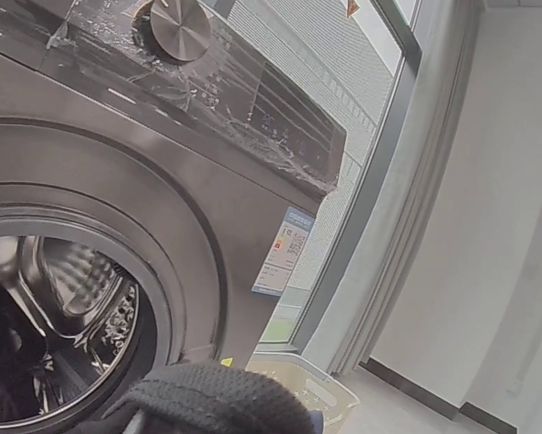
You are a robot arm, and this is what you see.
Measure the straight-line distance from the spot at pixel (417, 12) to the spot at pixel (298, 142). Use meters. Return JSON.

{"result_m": 2.36}

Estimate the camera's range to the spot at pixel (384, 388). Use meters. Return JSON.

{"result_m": 2.25}

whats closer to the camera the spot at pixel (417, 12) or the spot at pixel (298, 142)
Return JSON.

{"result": "spot at pixel (298, 142)"}

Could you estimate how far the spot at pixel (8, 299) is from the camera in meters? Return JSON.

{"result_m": 0.48}

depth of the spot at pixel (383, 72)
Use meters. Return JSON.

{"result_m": 2.05}

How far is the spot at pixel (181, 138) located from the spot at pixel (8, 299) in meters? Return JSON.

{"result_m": 0.45}

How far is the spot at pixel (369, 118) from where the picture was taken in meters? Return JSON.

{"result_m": 2.07}

